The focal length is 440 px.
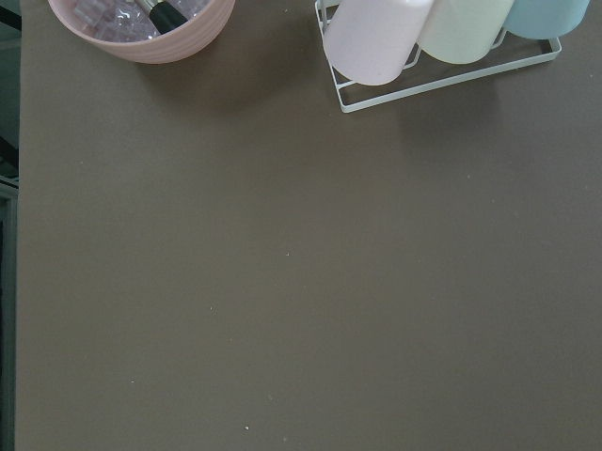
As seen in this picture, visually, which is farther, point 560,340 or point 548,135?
point 548,135

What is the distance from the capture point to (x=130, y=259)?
18.33 inches

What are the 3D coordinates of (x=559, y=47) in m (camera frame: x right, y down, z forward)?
(0.261, -0.183, 0.440)

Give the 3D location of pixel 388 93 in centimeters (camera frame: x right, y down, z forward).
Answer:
(9.1, -14.2, 46.1)

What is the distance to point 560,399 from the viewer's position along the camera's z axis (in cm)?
39.1

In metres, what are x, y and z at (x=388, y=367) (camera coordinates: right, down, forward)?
(0.083, 0.132, 0.414)

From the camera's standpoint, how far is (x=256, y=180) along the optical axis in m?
0.464

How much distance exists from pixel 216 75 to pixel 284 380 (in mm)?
336

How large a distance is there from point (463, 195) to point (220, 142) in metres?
0.260

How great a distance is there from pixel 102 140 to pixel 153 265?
0.520 ft

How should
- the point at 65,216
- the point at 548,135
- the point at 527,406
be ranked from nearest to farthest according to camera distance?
the point at 527,406 < the point at 548,135 < the point at 65,216

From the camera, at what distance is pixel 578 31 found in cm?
45.0

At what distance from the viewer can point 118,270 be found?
0.465 m

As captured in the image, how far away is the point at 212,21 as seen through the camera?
0.426 m

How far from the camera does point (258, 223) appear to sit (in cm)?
45.5

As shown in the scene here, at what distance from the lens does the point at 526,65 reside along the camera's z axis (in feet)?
1.470

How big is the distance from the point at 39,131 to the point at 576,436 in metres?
0.636

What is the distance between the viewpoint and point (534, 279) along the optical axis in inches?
16.21

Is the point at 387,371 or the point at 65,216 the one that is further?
the point at 65,216

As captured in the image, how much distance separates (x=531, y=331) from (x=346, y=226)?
0.647 feet

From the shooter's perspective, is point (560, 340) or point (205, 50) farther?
point (205, 50)

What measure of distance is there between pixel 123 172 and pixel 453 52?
0.356 metres

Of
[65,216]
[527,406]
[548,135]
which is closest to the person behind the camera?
[527,406]
